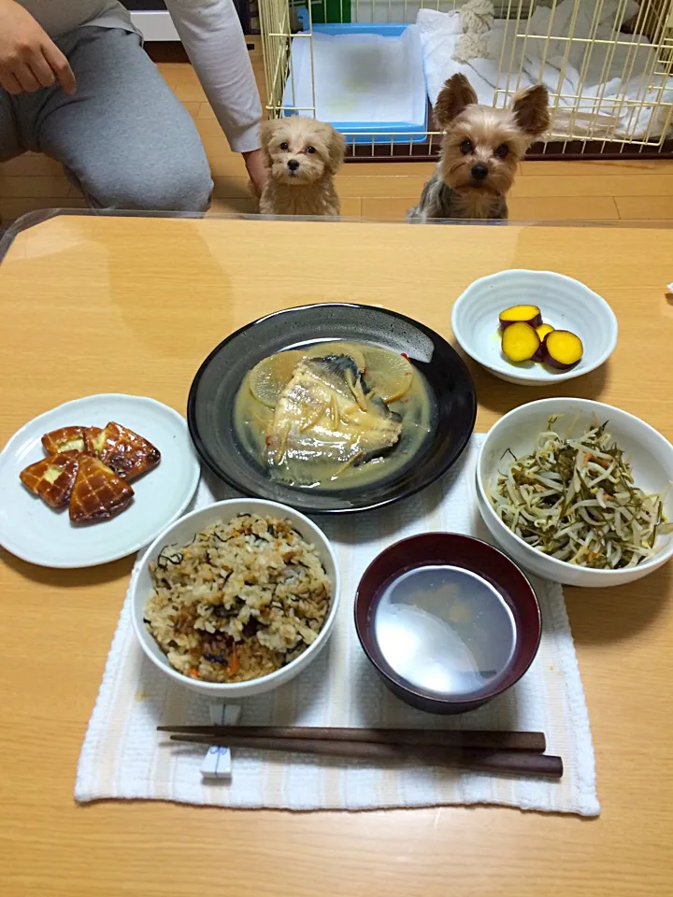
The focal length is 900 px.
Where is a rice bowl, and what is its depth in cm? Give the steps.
Pixel: (236, 596)
Edge pixels: (142, 645), (331, 549)
Apparent size = sqrt((331 - 142)^2 + (645 - 549)^2) = 212 px
True size ≈ 12.3 cm
Depth = focal length * true size / apparent size = 900 * 12.3 / 212 = 52.2 cm
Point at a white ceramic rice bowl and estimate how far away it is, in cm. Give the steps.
Pixel: (184, 537)
Edge pixels: (177, 681), (285, 505)
Apparent size = sqrt((285 - 177)^2 + (681 - 505)^2) = 206 px
True size ≈ 12.3 cm
Depth = focal length * true size / apparent size = 900 * 12.3 / 206 = 53.7 cm
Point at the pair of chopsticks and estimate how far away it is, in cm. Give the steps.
Pixel: (390, 746)
Edge pixels: (157, 729), (561, 760)
Apparent size = sqrt((561 - 157)^2 + (760 - 729)^2) = 405 px
True size ≈ 22.5 cm
Depth = focal length * true size / apparent size = 900 * 22.5 / 405 = 50.0 cm
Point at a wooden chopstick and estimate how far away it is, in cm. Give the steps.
Pixel: (397, 754)
Edge pixels: (173, 737), (560, 765)
Apparent size = sqrt((560 - 173)^2 + (765 - 737)^2) = 388 px
True size ≈ 21.4 cm
Depth = focal length * true size / apparent size = 900 * 21.4 / 388 = 49.6 cm
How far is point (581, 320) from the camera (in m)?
0.72
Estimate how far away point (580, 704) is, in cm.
51.8
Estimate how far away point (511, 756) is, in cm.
49.7
